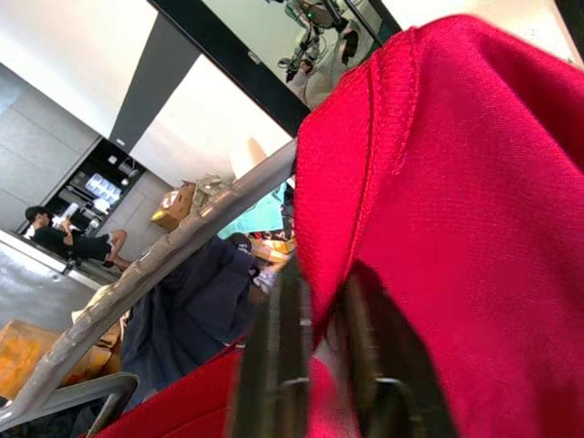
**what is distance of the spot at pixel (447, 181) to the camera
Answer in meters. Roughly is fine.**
0.10m

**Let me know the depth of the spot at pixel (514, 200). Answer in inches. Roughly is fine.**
4in

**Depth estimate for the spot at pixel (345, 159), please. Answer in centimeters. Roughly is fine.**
8cm

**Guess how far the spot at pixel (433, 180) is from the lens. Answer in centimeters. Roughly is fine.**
10cm

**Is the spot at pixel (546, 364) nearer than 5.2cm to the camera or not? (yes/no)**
no

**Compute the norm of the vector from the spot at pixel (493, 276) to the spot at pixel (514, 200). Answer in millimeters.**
23mm

